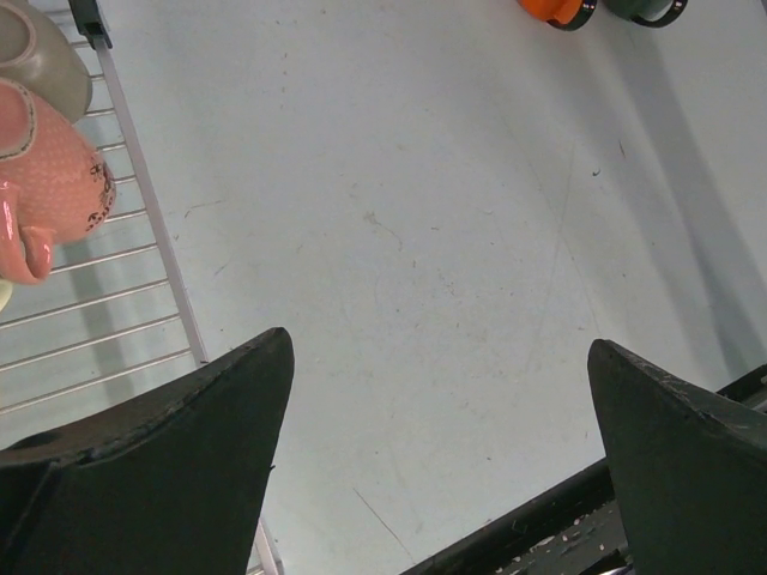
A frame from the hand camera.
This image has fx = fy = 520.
The rack @ [92, 338] is on the left or the right of the end effector? left
lateral offset of the salmon-pink cup @ [19, 162] from the gripper fingers? A rough figure will do. 8 inches to the left
The salmon-pink cup @ [19, 162] — how far ahead of the fingertips along the approach axis? A rough figure will do. approximately 5 inches
